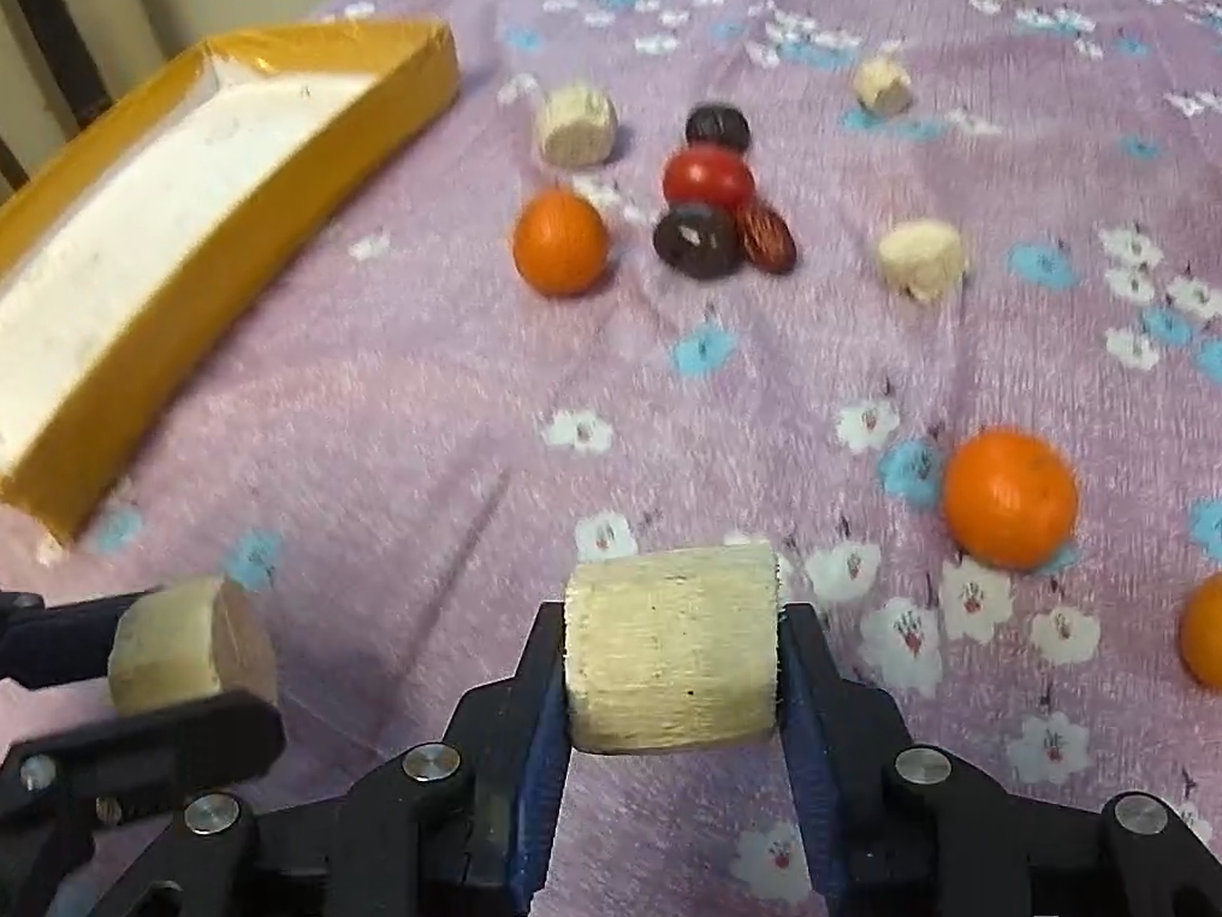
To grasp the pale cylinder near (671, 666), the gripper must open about 3.1 centimeters.
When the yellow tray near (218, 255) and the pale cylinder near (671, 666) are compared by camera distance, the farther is the yellow tray.
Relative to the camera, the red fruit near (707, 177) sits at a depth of 24.5 centimeters.
